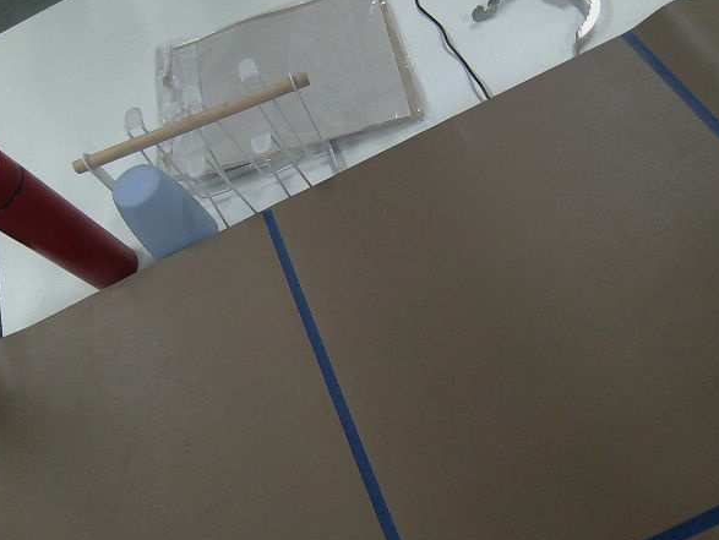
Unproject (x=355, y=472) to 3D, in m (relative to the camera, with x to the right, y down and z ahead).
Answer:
(-0.003, 0.162, 0.457)

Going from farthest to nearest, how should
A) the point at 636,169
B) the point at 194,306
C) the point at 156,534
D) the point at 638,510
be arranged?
the point at 194,306
the point at 636,169
the point at 156,534
the point at 638,510

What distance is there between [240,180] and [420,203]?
30.6 centimetres

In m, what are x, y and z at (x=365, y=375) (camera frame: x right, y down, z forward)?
(0.005, 0.090, 0.488)

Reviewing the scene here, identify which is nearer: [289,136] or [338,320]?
[338,320]

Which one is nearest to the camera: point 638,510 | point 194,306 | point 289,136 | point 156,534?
point 638,510

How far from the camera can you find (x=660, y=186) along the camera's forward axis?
494 millimetres

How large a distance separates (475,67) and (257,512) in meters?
0.575

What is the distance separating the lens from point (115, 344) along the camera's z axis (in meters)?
0.561

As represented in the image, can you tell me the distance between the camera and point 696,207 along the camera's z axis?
1.570 ft

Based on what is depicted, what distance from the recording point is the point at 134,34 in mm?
919

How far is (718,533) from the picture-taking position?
1.254 feet

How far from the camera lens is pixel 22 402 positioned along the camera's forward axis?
0.558 meters

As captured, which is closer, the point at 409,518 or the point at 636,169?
the point at 409,518

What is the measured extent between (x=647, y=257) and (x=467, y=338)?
0.162m

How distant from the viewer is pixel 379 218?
549 mm

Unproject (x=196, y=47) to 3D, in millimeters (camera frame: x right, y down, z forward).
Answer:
(-247, -339, 866)

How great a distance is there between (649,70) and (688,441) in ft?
1.132

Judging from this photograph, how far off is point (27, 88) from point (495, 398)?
0.899 meters

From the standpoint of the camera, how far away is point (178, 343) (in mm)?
545

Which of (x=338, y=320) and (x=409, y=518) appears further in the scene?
(x=338, y=320)

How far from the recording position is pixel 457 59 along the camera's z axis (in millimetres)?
741

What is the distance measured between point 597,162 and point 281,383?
1.142 feet
